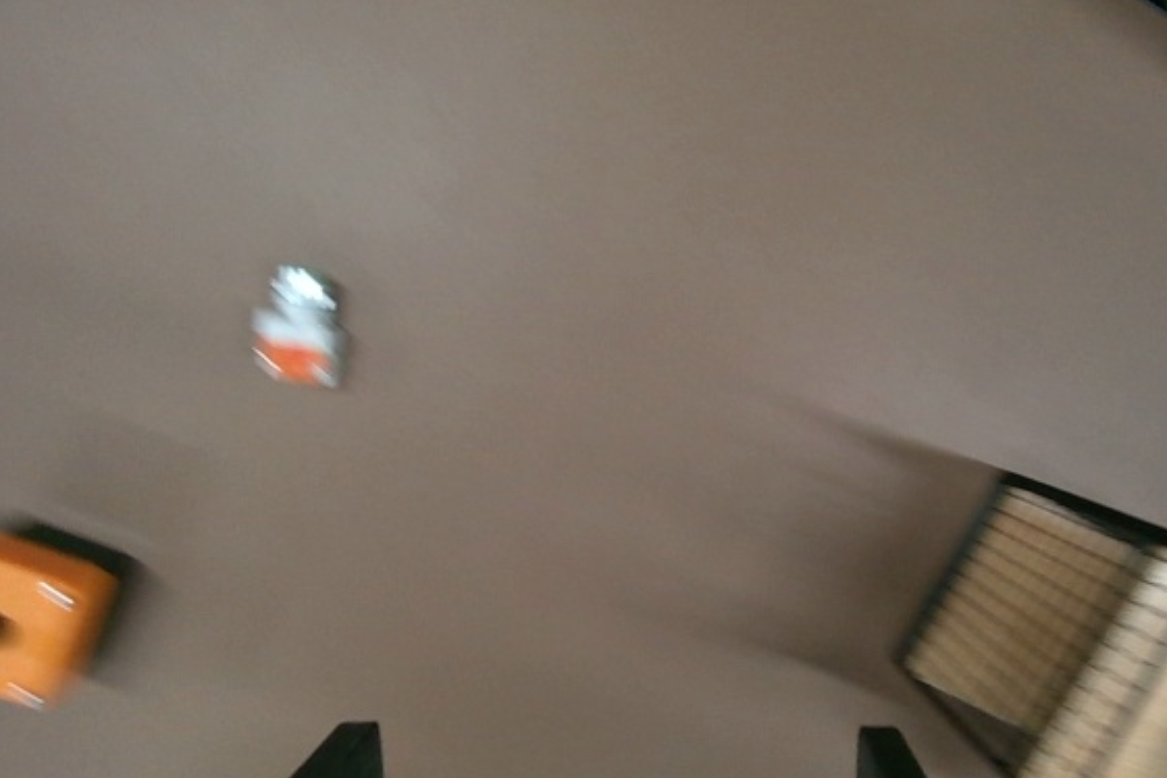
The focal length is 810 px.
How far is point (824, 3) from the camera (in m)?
0.495
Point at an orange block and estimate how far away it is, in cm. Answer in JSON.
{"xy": [44, 616], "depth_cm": 45.5}
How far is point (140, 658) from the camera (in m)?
0.523
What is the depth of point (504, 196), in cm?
49.5
